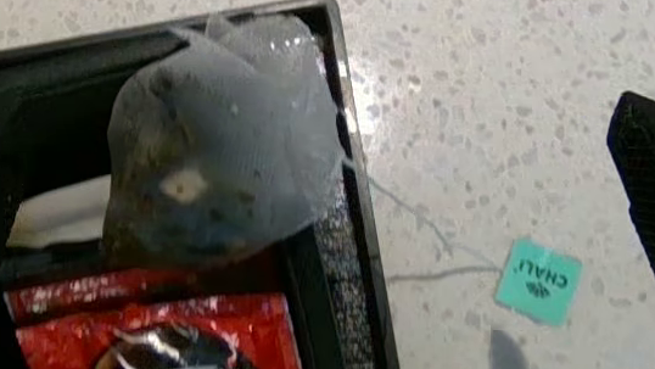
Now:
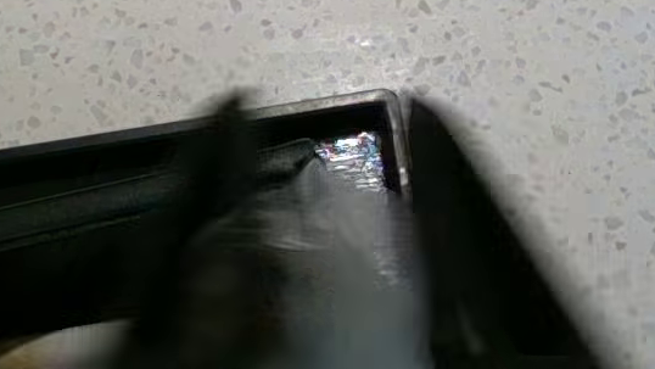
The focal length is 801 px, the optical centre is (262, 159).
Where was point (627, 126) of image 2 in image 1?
[537, 27]
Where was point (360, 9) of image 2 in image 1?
out of view
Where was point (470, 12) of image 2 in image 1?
out of view
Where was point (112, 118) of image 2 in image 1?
[84, 28]
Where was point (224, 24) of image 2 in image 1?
out of view
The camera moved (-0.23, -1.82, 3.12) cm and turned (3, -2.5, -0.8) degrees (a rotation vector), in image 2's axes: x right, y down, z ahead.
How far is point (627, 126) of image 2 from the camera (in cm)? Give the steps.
Same point in image 1: (537, 27)
Lens distortion: small
With the camera's turn undone = (537, 27) rotated by (-3, 2.5, 0.8) degrees = (576, 72)
Parallax in y = 72 − 126 = -54 px
Pixels from centre = 72 − 159 = -87 px
Depth = (focal length × move down − pixels from centre × move ahead) ÷ parallax = (801 × (-1.82) − (-87) × 3.12) ÷ (-54) = (-1457.82 − (-271.44)) ÷ (-54) = -1186.38 ÷ (-54) = 22.0 cm
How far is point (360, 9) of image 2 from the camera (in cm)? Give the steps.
Same point in image 1: out of view, so can't triangulate
Depth by eye ≈ 24.2 cm
